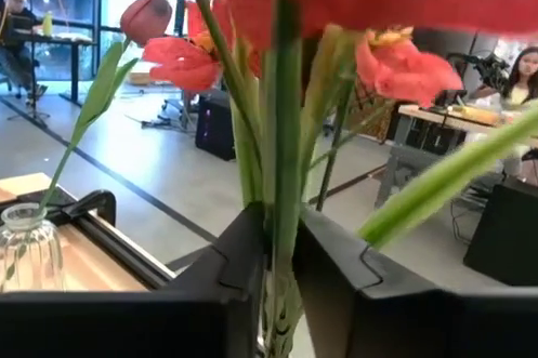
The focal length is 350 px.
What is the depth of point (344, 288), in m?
0.07
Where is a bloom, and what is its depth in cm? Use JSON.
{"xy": [146, 16], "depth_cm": 29.0}
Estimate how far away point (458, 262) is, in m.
2.23
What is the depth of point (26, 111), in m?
3.54
